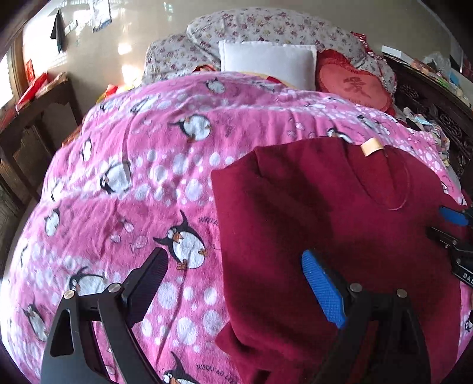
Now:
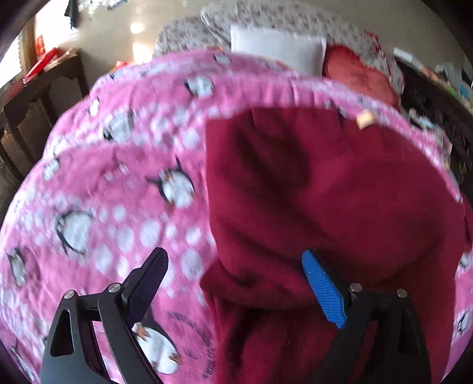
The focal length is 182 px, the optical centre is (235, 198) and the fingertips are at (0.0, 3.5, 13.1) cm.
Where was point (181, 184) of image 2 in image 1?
[191, 241]
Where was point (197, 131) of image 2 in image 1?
[200, 180]
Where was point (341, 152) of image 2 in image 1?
[350, 186]
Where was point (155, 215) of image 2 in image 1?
[170, 278]
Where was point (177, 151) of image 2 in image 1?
[181, 204]
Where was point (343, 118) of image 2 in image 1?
[347, 144]
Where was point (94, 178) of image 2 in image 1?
[99, 237]
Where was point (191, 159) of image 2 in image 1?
[197, 214]
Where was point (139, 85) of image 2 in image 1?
[131, 126]
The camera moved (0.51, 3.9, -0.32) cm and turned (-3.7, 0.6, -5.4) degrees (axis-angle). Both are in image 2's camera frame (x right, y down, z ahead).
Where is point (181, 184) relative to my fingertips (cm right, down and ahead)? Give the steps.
In image 1: (191, 241)
Lens distortion: small
Corrected for the turn = (191, 241) rotated by (3.7, -0.6, 5.4) degrees = (186, 225)
Disparity in y = 225 - 184 = 41 px
Pixels from centre = 225 - 198 = 27 px
Depth = (focal length * move down - pixels from centre * move ahead) / disparity = (182 * 3.9 - 27 * (-0.32)) / 41 = (709.8 - (-8.64)) / 41 = 718.44 / 41 = 17.5 cm
Right of the camera = (x - centre x) * depth / focal length = (181 - 235) * 17.5 / 182 = -5.2 cm
Down from the camera = (y - centre y) * depth / focal length = (184 - 198) * 17.5 / 182 = -1.3 cm
Offset = (right, down, depth) - fingertips = (-5.2, -1.3, 17.5) - (0.0, 3.5, 13.1) = (-5.2, -4.8, 4.4) cm
Between the fingers? no
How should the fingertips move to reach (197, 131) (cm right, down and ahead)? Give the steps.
In image 1: (200, 180)
Lens distortion: too large to triangulate
Estimated depth ~ 18.7 cm
Right of the camera ~ -4.1 cm
Down from the camera ~ -7.4 cm
Offset = (right, down, depth) - fingertips = (-4.1, -7.4, 18.7) - (0.0, 3.5, 13.1) = (-4.1, -10.9, 5.6) cm
Between the fingers? no
